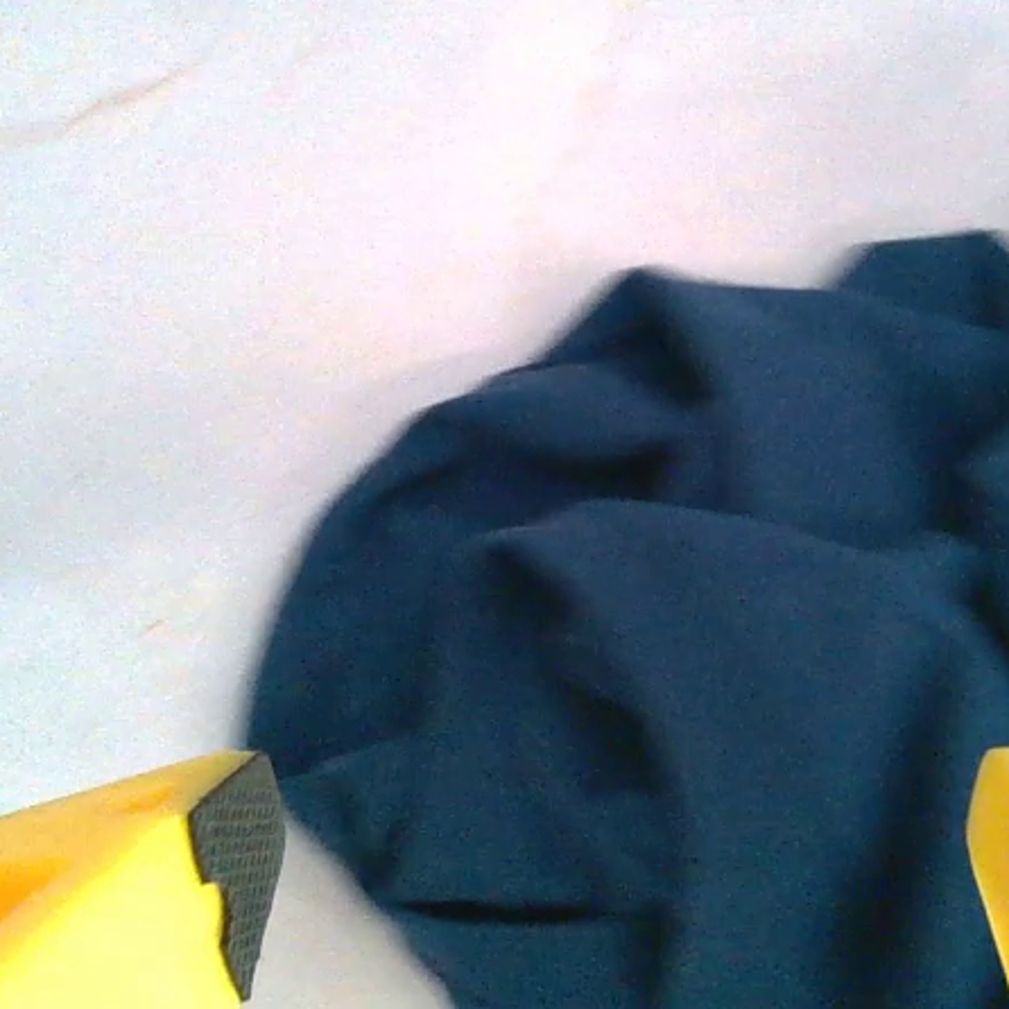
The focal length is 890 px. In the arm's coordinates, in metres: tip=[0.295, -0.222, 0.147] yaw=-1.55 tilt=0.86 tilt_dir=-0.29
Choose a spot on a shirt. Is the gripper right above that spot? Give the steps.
Shirt: at (790, 670)
Where the gripper would land: (470, 799)
Gap right in the image ~ 0.052 m
Gap up in the image ~ 0.021 m
Image right, in the arm's axes = (cos(yaw), sin(yaw)) = (cos(-1.55), sin(-1.55)) = (0.021, -1.000)
Image up, in the arm's axes = (-sin(yaw), cos(yaw)) = (1.000, 0.021)
Move = gap right * image right + gap up * image up = 0.052 * (0.021, -1.000) + 0.021 * (1.000, 0.021) = (0.022, -0.052) m
Goal = tip + move = (0.295, -0.222) + (0.022, -0.052) = (0.317, -0.274) m
Length of the move = sqrt(0.022**2 + (-0.052)**2) = 0.056 m
Lined up (within 0.02 m)? 0.056 >= 0.02, so no
